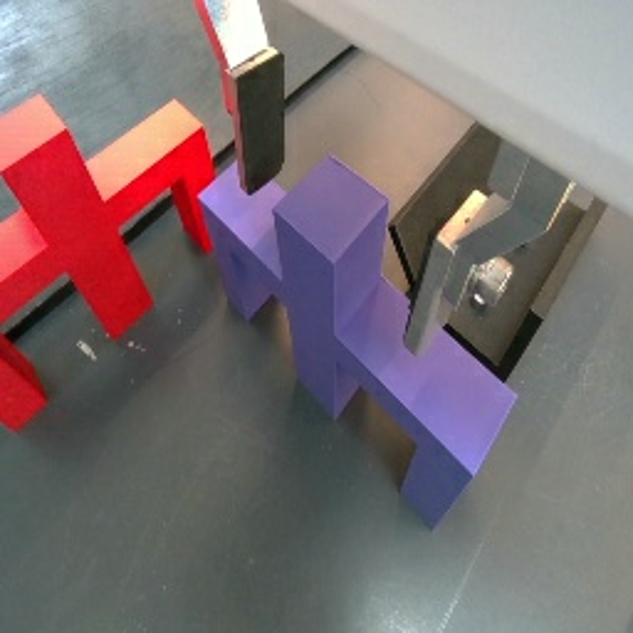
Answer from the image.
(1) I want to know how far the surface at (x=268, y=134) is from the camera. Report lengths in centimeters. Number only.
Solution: 13.8
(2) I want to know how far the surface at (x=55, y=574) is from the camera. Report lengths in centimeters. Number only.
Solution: 18.4
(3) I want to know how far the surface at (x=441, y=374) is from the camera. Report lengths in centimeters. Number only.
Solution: 14.6
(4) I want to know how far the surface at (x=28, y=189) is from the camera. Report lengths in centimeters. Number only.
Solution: 16.8
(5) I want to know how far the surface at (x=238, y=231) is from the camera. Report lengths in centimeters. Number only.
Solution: 18.2
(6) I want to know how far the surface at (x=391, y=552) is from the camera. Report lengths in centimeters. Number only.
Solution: 18.2
